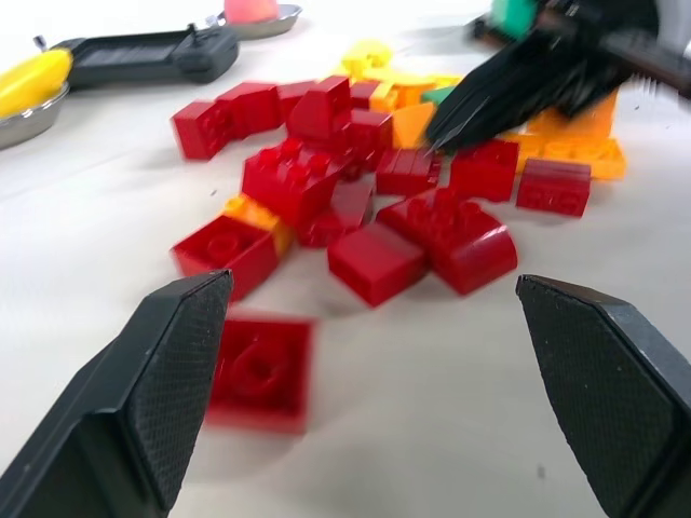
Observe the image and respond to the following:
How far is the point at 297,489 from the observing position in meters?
0.12

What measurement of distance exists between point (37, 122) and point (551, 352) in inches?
16.28

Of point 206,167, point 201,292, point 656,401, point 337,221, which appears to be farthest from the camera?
point 206,167

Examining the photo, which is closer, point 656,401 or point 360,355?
point 656,401

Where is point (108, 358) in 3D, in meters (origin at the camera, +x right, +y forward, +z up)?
(-0.035, 0.063, -0.015)

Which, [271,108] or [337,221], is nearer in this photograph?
[337,221]

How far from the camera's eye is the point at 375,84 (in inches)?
11.50

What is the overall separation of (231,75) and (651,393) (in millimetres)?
461

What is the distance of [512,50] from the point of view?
0.19 m

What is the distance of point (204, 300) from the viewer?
0.09m

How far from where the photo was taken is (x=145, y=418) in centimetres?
6.0

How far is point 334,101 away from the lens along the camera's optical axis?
9.74 inches

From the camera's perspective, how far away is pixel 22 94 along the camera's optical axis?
0.34 m

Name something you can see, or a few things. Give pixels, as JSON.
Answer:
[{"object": "green block", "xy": [438, 95]}]

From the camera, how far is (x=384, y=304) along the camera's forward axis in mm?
181

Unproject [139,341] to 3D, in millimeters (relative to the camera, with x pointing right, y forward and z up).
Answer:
(-32, 66, -13)

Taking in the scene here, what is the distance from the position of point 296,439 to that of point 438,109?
16.6 cm

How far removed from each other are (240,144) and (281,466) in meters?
0.24
